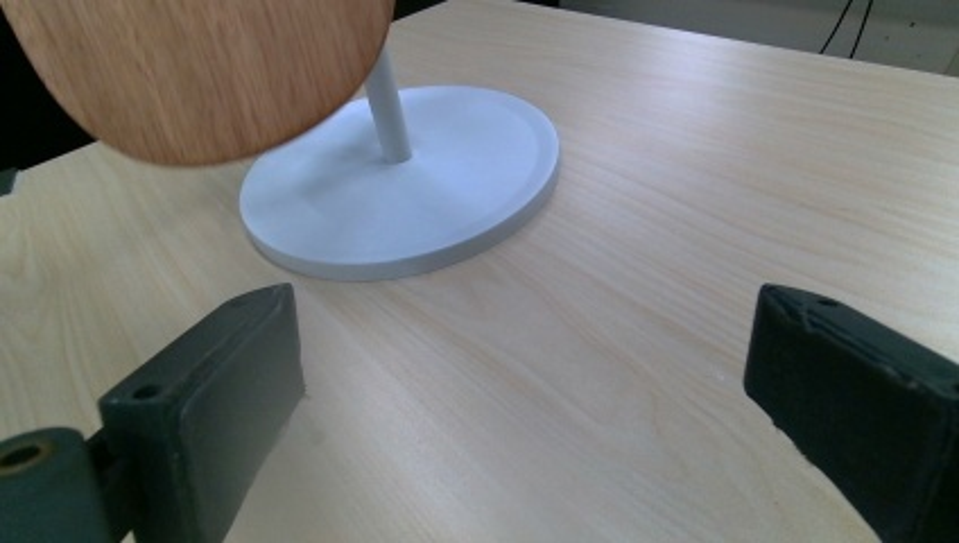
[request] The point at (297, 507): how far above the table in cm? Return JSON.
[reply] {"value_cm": 0.0}
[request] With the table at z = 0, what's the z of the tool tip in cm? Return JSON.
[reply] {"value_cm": 9.1}
